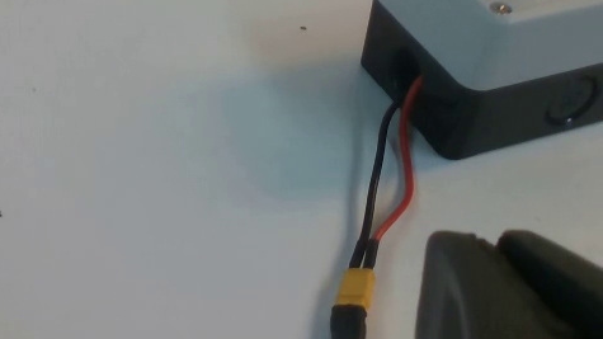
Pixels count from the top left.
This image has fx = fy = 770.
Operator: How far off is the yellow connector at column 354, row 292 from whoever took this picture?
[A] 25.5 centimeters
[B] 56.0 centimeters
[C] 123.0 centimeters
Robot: A
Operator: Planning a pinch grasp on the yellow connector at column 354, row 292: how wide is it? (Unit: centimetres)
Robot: 1.0 centimeters
